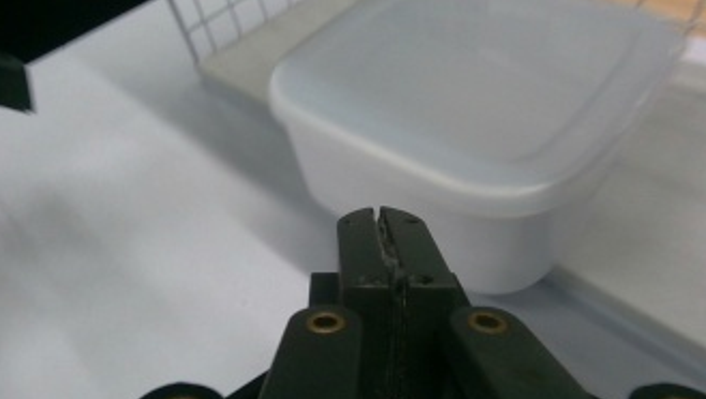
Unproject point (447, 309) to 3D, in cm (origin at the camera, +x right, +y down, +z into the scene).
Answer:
(1.6, 1.8, 7.7)

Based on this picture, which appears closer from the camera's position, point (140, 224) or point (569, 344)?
point (569, 344)

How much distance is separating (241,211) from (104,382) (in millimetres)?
103

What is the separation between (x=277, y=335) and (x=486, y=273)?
0.296ft

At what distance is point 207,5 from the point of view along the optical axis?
422 millimetres

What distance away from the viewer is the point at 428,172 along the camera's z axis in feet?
0.472

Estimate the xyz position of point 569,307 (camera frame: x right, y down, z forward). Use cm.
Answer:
(8.5, 4.3, 18.4)

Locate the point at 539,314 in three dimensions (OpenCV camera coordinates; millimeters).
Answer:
(74, 45, 184)

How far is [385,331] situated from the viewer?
0.079 meters

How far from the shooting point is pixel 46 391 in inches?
7.68

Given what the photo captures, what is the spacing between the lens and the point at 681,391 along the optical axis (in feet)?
0.188

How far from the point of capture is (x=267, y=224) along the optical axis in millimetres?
240

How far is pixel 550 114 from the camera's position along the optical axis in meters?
0.154

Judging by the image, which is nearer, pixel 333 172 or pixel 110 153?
pixel 333 172

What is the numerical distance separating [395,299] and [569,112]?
0.352 feet

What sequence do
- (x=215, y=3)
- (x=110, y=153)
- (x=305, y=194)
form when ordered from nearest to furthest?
(x=305, y=194), (x=110, y=153), (x=215, y=3)

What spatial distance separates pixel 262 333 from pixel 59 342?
100 mm

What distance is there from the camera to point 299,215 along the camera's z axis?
0.241 metres

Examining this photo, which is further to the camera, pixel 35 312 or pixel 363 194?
pixel 35 312

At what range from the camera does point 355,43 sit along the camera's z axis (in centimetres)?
19.7

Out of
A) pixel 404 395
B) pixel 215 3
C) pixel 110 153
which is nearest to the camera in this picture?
pixel 404 395

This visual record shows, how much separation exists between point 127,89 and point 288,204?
19.3 cm

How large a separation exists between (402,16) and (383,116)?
70mm
